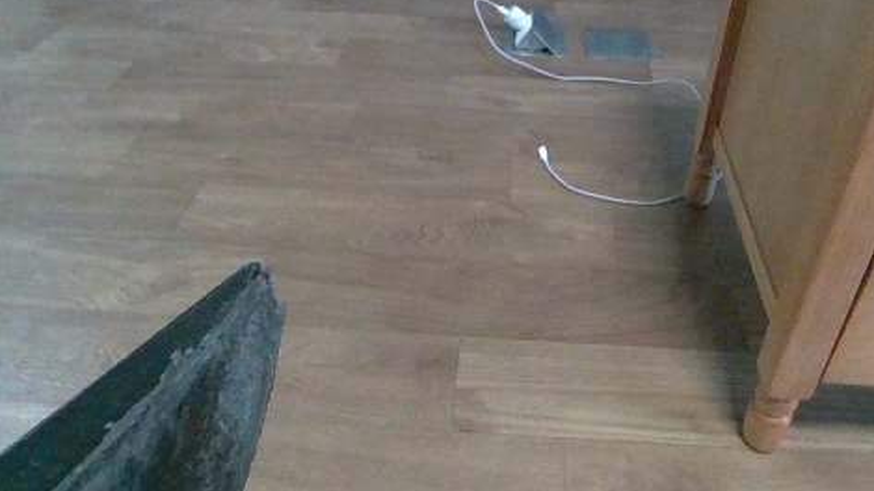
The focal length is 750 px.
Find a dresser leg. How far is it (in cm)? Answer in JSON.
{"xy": [770, 415], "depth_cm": 65.8}
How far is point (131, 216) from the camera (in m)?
0.950
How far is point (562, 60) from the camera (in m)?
1.350
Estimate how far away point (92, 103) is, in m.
1.160
